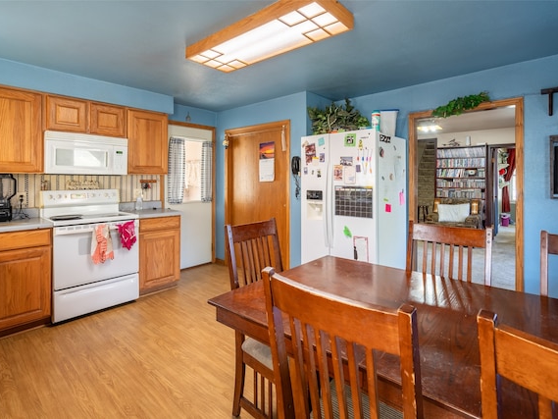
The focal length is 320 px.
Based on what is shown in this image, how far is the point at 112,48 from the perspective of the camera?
253 cm

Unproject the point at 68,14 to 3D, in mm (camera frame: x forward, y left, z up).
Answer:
(2034, 1351, 1251)

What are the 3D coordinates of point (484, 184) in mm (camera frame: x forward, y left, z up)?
(7466, -4824, 572)

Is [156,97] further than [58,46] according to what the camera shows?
Yes

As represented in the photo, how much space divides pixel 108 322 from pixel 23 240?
1012 millimetres

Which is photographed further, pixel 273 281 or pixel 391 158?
pixel 391 158

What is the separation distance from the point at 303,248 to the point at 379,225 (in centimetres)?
88

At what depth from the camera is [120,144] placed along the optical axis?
3.51 meters

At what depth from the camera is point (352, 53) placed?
260 centimetres

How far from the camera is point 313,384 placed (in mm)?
838

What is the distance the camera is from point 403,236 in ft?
11.5

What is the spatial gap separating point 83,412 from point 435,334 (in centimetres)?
195

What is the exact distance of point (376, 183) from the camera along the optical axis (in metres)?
2.92

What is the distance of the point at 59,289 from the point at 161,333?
3.39 ft

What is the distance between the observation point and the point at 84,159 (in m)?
3.27

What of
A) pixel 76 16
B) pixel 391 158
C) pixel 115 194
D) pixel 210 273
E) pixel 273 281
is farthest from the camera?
pixel 210 273

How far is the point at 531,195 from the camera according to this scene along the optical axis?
2.80 meters

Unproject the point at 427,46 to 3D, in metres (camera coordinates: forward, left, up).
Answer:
(2.48, -1.15, 1.27)

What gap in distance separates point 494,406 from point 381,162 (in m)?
2.66

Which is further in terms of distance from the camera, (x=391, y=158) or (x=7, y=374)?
(x=391, y=158)

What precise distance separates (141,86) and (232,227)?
2.63 m

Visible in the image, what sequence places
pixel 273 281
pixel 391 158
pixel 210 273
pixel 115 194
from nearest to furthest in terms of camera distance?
1. pixel 273 281
2. pixel 391 158
3. pixel 115 194
4. pixel 210 273

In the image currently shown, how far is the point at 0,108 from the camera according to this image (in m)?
2.77
